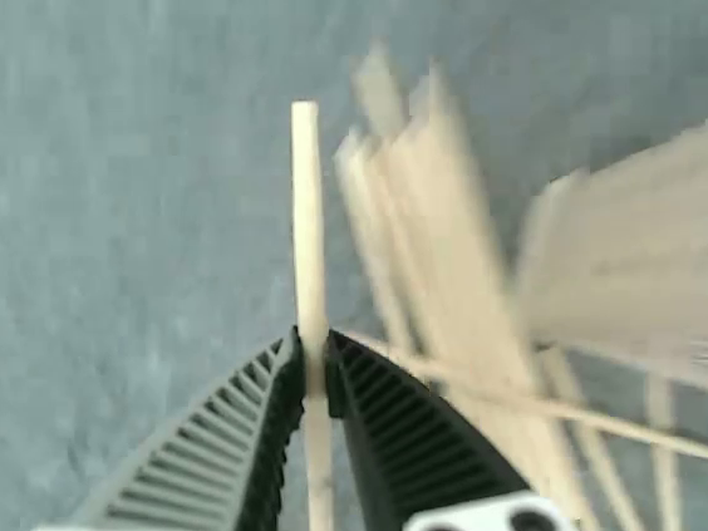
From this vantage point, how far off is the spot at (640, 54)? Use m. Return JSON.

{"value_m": 0.247}

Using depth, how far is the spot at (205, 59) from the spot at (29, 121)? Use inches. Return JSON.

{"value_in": 2.6}

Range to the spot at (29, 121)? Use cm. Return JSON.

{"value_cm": 21.0}

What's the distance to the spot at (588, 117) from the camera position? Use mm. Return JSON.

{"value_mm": 244}

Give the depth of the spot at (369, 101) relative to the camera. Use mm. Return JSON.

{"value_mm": 229}

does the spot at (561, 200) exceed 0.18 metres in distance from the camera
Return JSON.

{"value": true}

